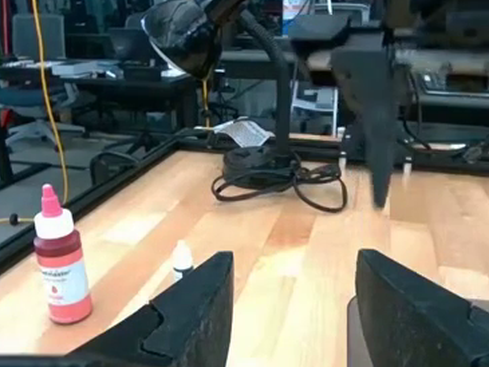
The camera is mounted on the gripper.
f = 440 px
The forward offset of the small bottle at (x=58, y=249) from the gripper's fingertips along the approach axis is 0.208 m.
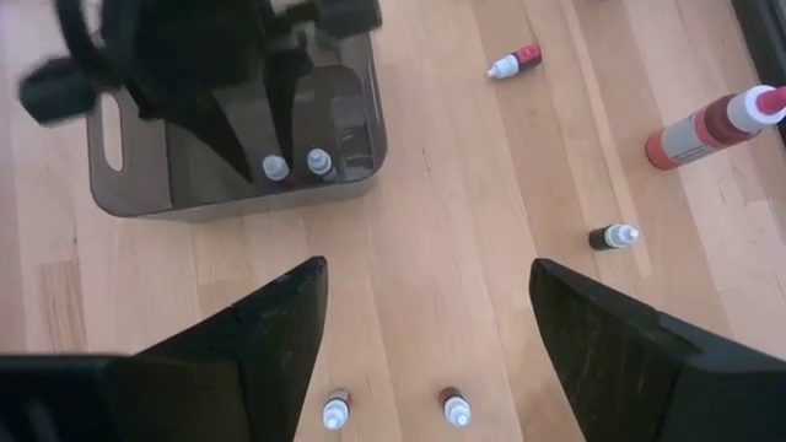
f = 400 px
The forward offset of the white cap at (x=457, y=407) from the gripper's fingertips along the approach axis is 0.121 m.
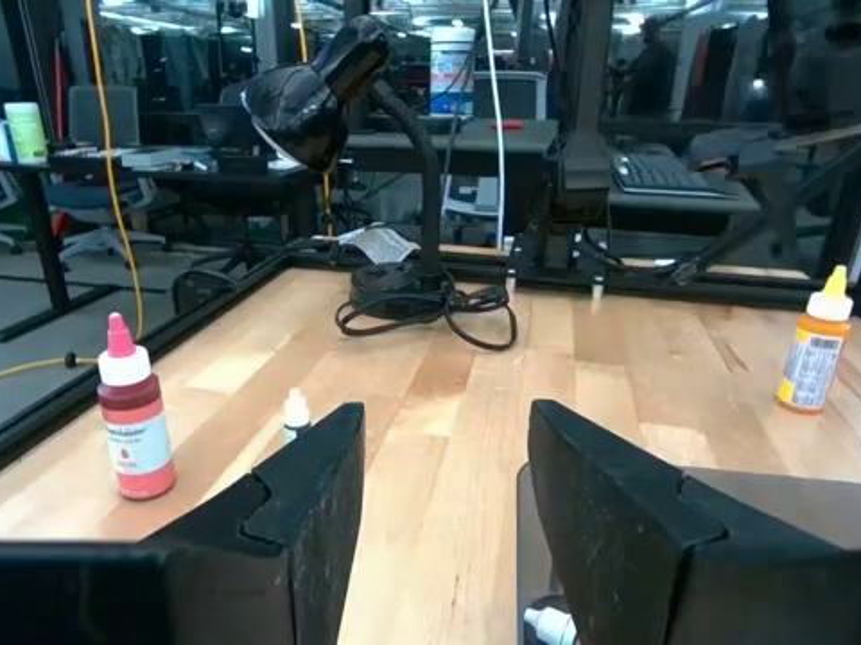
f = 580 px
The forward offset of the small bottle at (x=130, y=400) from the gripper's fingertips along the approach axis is 0.208 m.
